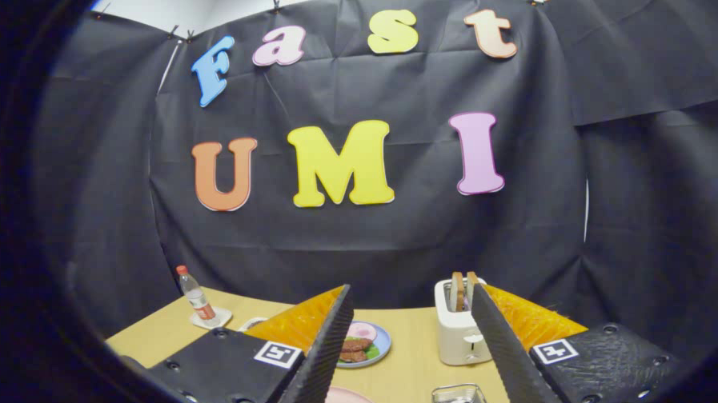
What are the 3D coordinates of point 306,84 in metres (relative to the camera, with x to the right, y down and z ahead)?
(-0.224, -0.495, 0.874)

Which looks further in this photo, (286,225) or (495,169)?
(286,225)

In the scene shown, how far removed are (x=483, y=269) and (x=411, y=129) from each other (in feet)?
2.04

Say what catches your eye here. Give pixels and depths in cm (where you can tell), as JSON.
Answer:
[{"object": "white toaster", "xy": [461, 333], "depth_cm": 37.3}, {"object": "bottle", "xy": [195, 295]}, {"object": "wooden table", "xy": [411, 371]}]

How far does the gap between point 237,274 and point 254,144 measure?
0.59 metres

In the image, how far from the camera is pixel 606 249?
554mm

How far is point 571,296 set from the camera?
27.15 inches

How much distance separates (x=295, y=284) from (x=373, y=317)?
340 mm

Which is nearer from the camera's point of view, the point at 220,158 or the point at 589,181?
the point at 589,181

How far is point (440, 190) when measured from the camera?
813 millimetres

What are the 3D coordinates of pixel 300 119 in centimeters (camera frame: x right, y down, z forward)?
(-22.5, -33.1, 88.2)

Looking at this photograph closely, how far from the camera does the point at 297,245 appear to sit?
89.2 centimetres

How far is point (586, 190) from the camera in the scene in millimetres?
665

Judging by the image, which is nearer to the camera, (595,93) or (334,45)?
(595,93)

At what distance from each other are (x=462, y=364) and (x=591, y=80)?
1.09m

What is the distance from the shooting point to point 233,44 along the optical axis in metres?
0.91

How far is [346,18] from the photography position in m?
0.84

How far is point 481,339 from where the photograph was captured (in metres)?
0.36
